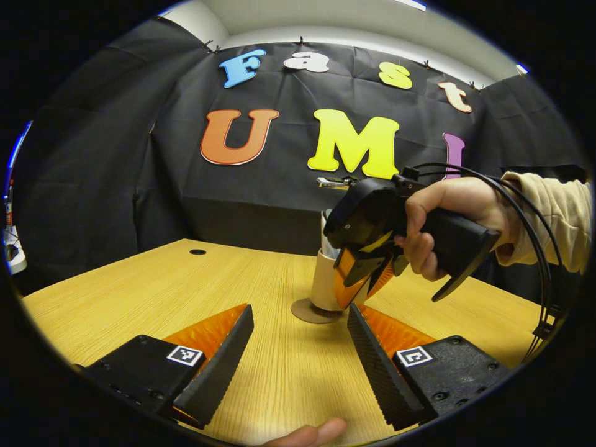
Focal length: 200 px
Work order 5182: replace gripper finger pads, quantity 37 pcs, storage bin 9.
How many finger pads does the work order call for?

37 pcs

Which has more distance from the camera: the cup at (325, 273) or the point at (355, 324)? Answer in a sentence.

It would be the cup at (325, 273).

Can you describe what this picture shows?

A fisheye view over a wooden table shows a gripper's two jaws in front, a hand holding another black and orange gripper near a cup, and colorful letters on a black curtain behind.

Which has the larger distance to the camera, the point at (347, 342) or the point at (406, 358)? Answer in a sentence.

The point at (347, 342) is further.

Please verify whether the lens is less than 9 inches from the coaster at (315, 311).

No.

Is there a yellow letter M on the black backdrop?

Yes, a big yellow M is on the black backdrop.

